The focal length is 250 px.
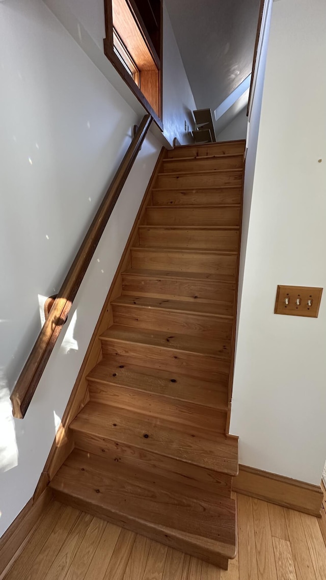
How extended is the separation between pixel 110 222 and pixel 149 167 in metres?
0.99

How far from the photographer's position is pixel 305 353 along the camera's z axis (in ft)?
3.32

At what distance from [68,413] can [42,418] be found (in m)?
0.19

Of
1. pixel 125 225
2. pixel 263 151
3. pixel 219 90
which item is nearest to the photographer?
pixel 263 151

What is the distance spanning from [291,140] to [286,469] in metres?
1.39

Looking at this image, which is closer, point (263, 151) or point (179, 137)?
point (263, 151)

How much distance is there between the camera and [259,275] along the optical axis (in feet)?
3.20

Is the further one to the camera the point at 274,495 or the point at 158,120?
the point at 158,120

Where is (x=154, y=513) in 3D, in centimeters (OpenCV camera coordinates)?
(-4, 97, 109)

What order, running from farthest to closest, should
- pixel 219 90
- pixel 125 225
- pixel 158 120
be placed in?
1. pixel 219 90
2. pixel 158 120
3. pixel 125 225

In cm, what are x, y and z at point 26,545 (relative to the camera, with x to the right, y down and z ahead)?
(-58, 108, 106)

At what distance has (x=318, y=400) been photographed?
1057mm

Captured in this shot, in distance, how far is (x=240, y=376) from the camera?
1.13m

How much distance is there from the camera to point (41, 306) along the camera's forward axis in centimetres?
113

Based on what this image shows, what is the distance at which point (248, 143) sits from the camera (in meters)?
1.93

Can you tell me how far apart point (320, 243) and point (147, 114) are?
5.95ft

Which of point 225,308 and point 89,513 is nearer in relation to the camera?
point 89,513

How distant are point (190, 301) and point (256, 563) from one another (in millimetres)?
1273

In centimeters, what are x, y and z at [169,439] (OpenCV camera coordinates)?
(3, 75, 127)

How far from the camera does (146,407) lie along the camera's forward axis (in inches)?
53.7

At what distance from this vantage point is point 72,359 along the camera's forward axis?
139cm

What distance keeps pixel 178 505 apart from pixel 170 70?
13.3ft

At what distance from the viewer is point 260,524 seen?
1.14 m
